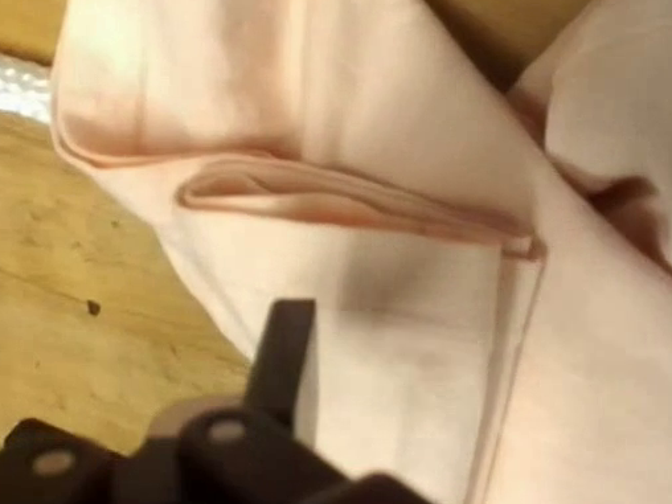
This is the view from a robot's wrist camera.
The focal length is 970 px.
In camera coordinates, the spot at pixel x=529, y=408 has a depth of 19.8 cm.
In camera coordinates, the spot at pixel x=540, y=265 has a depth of 18.6 cm.
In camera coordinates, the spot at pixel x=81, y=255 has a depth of 30.0 cm.
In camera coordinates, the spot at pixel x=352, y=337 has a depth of 20.0 cm.
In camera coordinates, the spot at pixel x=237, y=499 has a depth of 10.5 cm.
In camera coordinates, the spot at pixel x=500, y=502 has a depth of 20.8 cm.
